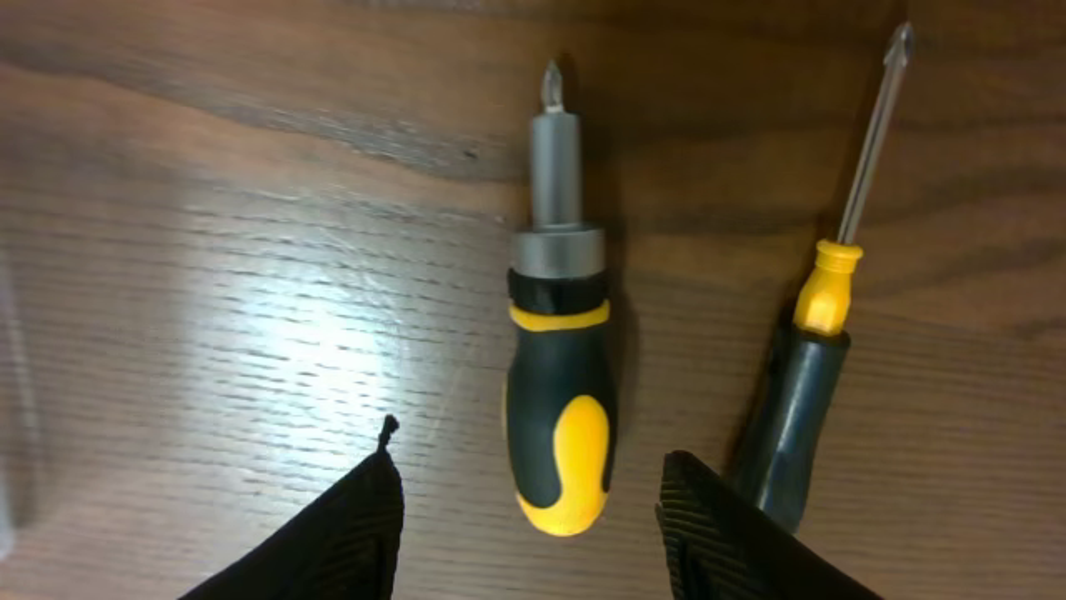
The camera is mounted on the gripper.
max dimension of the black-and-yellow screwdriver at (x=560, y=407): 11.7cm
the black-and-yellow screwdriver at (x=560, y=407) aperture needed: 2.3cm
